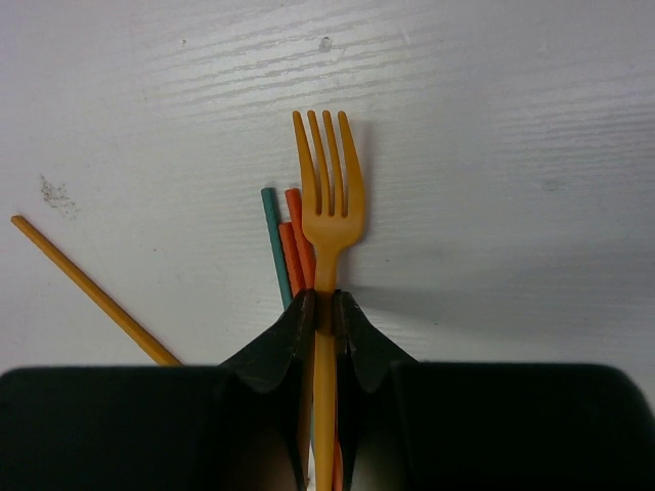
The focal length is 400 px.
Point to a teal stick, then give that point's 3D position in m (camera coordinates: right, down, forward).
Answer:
[273, 240], at (-0.019, -0.001, 0.152)

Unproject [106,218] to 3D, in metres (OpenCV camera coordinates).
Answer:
(-0.095, -0.011, 0.175)

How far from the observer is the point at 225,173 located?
0.503ft

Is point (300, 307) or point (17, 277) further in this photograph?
point (17, 277)

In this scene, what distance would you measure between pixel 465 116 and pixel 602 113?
37mm

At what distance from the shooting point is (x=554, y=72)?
0.114 metres

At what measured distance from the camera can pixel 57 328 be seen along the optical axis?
0.204 m

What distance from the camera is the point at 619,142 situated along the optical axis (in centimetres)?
11.5

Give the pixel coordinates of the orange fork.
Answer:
(328,194)

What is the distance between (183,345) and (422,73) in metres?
0.149

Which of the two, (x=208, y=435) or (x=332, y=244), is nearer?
(x=208, y=435)

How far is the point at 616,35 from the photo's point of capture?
0.108 meters

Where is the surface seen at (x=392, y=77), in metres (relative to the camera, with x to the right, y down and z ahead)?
(0.022, -0.053, 0.127)

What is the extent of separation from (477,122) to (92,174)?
0.506 ft

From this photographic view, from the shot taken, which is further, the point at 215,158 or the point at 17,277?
the point at 17,277

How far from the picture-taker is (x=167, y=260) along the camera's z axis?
172 mm

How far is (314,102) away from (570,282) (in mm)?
102

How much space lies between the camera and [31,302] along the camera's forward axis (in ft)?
0.671

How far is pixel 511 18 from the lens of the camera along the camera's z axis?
114 millimetres
